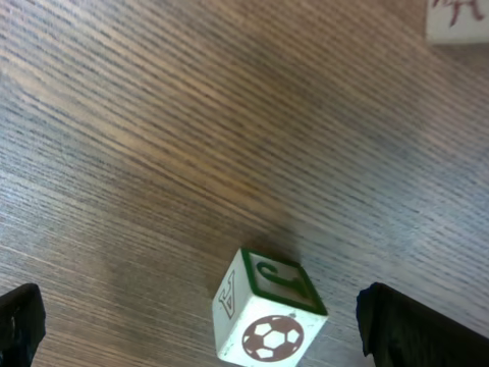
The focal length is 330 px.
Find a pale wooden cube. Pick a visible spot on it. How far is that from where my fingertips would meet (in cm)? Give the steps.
Where the fingertips would meet: at (203, 301), depth ≈ 9.5 cm
Pale wooden cube: at (270, 315), depth ≈ 10.9 cm
Ahead = object depth − fingertip depth = 10.9 − 9.5 = 1.4 cm
Right of the fingertips ≈ 2.2 cm
Down from the fingertips ≈ 1.0 cm
Distance = √(ahead² + right² + down²) = √(1.4² + 2.2² + 1.0²) = 2.8 cm
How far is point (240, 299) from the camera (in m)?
0.114
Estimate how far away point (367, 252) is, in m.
0.139
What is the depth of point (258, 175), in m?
0.124
